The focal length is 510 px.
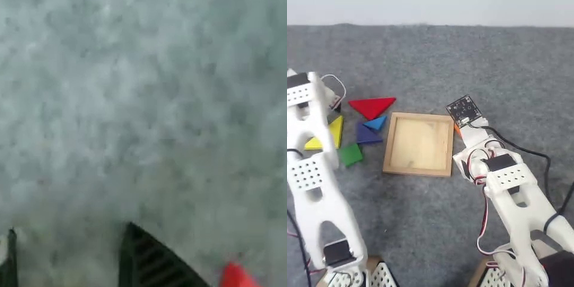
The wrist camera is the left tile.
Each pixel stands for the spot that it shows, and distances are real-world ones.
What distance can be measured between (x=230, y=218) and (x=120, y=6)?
0.195 feet

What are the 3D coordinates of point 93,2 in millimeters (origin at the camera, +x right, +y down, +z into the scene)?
(-11, -30, 110)

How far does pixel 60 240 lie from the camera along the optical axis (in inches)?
4.76

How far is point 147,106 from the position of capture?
119 mm

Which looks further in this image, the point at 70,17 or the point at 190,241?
the point at 190,241

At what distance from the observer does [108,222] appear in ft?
0.405

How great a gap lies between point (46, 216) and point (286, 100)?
0.064 meters

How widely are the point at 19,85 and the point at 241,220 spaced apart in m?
0.066

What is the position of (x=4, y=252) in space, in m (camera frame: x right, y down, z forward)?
(-0.030, 0.024, 0.107)

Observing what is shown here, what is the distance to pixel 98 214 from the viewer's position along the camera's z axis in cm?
12.2

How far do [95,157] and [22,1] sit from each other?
0.123ft

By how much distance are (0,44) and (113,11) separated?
0.025 m

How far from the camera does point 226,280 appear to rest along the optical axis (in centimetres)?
13.5

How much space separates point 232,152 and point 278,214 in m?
0.023

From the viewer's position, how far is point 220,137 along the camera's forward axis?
127 mm

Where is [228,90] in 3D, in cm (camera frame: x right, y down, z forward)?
(2.0, -1.2, 12.5)

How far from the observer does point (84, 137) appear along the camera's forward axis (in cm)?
11.6

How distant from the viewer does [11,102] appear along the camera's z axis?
0.359 ft

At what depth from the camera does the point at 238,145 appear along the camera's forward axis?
0.424ft

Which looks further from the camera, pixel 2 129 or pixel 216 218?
pixel 216 218
